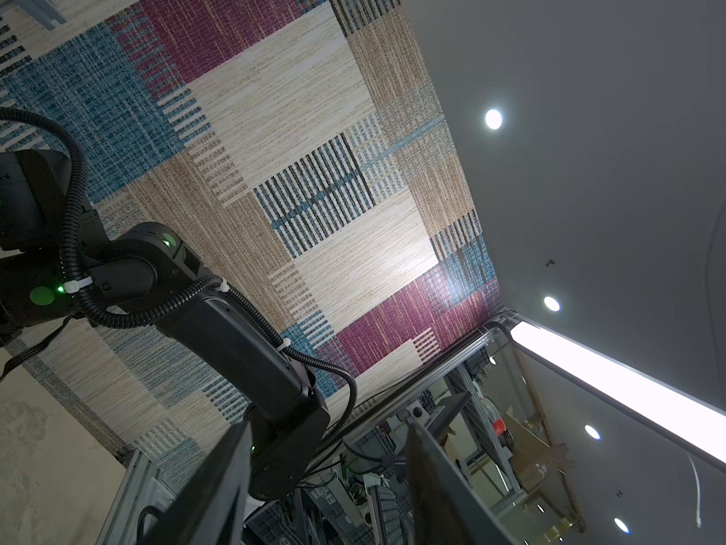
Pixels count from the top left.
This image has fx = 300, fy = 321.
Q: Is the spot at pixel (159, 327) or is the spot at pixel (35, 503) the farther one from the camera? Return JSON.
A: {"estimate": "spot at pixel (35, 503)"}
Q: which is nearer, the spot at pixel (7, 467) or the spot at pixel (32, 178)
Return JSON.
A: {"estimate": "spot at pixel (32, 178)"}
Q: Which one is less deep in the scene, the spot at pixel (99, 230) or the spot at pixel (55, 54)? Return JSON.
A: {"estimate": "spot at pixel (99, 230)"}
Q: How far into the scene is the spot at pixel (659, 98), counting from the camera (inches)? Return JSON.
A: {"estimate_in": 54}
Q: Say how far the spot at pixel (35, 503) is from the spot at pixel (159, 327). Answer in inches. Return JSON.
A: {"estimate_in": 17}
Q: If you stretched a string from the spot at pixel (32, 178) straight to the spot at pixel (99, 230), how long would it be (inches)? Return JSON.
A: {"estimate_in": 2}
